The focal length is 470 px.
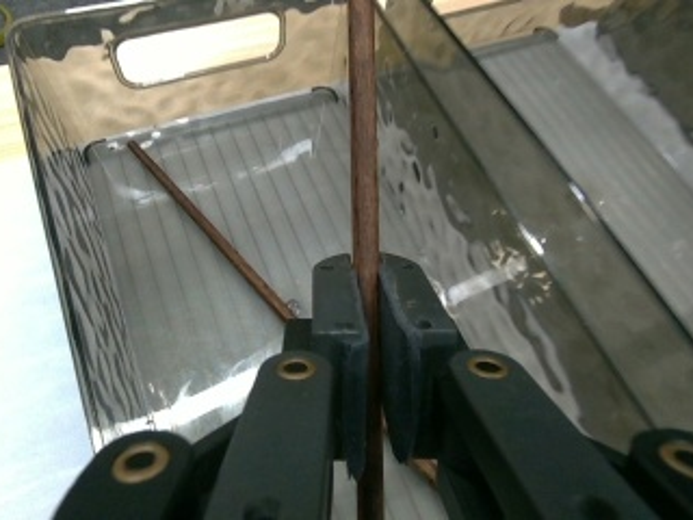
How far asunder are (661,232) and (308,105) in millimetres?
215

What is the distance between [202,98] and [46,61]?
7.9 cm

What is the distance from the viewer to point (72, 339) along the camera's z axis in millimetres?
129

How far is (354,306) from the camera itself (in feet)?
0.283

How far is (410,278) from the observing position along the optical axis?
0.097 meters

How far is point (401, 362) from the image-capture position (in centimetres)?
8.0

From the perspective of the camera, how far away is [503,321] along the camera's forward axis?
0.198 metres

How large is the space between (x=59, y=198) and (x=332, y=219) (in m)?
0.125

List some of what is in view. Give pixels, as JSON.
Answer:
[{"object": "brown chopstick", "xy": [360, 141]}]

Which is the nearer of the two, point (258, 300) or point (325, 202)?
point (258, 300)

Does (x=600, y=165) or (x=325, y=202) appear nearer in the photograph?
(x=325, y=202)

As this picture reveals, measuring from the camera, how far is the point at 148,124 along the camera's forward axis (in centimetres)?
25.3

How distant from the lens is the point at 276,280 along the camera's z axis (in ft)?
0.742

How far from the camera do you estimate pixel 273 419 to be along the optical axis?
6.0 cm

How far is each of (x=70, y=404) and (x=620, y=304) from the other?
0.220 m

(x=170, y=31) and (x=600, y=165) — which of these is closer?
(x=170, y=31)

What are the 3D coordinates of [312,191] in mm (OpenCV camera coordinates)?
(-18, -37, 252)

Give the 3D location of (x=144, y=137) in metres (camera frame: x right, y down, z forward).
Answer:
(-0.111, -0.067, 0.252)
